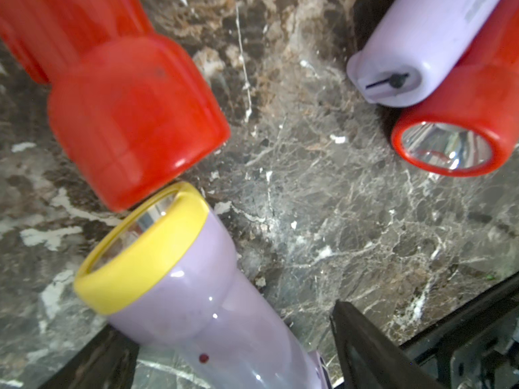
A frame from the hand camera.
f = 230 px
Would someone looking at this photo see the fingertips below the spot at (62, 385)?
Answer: No.
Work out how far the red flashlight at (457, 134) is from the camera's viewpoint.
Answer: 102 mm.
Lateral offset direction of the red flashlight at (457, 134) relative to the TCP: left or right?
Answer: Right.
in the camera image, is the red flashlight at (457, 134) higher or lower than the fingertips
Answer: Higher.
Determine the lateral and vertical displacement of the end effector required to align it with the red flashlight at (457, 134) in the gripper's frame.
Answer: Right by 100 mm, up by 62 mm.
